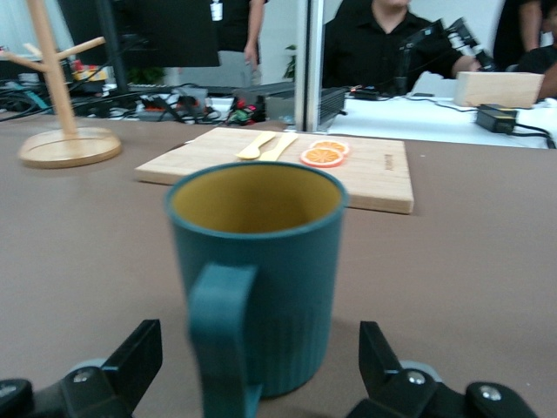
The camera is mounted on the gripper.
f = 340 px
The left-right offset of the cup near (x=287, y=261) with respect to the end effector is 1.3 cm to the right.
